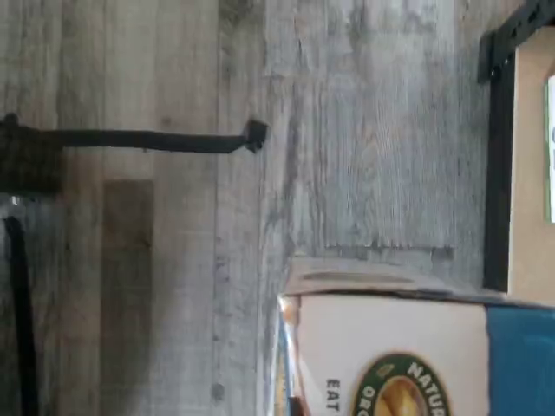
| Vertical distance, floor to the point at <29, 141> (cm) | 12 |
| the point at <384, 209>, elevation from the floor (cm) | 0 |
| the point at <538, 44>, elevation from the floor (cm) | 8 |
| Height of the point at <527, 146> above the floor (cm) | 8 |
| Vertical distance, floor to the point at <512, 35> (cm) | 9 |
